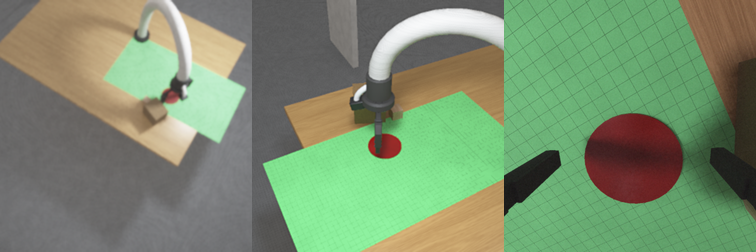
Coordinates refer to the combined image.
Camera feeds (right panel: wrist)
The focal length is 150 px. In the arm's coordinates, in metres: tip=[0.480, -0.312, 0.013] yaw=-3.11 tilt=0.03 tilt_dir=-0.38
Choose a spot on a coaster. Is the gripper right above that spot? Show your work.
Coaster: at (633, 158)
Where the gripper would land: (637, 142)
Error right in the picture ≈ -0.006 m
Error up in the picture ≈ -0.017 m
Picture right, in the arm's axes = (cos(yaw), sin(yaw)) = (cos(-3.11), sin(-3.11)) = (-1.000, -0.032)
Picture up, in the arm's axes = (-sin(yaw), cos(yaw)) = (0.032, -1.000)
Move = error right × picture right + error up × picture up = -0.006 × (-1.000, -0.032) + (-0.017) × (0.032, -1.000) = (0.005, 0.017) m
Target = tip + move = (0.480, -0.312) + (0.005, 0.017) = (0.485, -0.295) m
Distance to move = √(0.005² + 0.017²) = 0.018 m
Lined up (within 0.02 m)? 0.018 < 0.02, so yes
